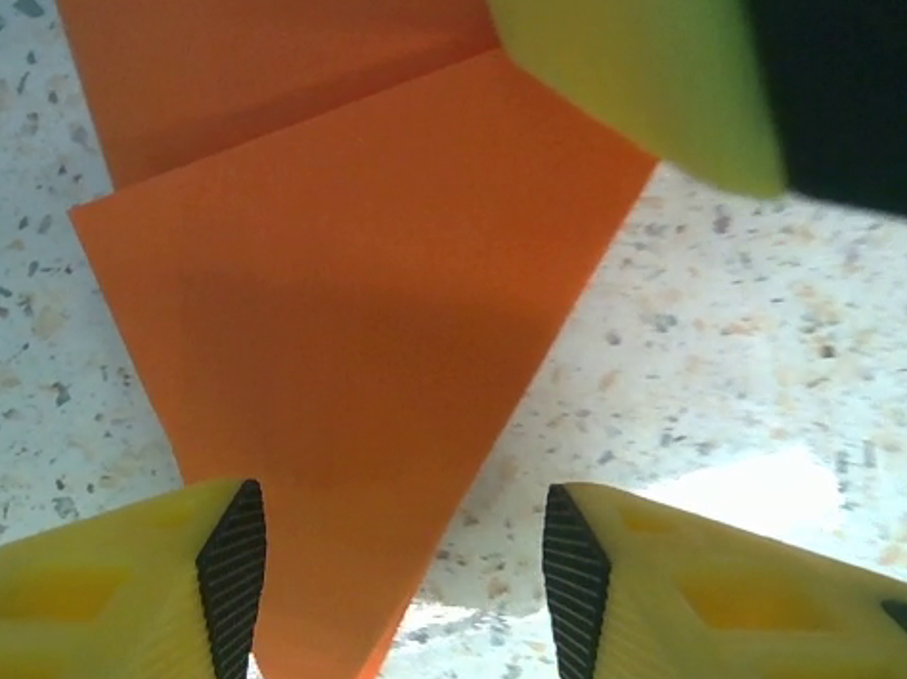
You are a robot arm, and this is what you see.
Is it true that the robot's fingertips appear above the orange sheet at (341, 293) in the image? no
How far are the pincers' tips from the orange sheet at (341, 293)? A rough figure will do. 4 cm
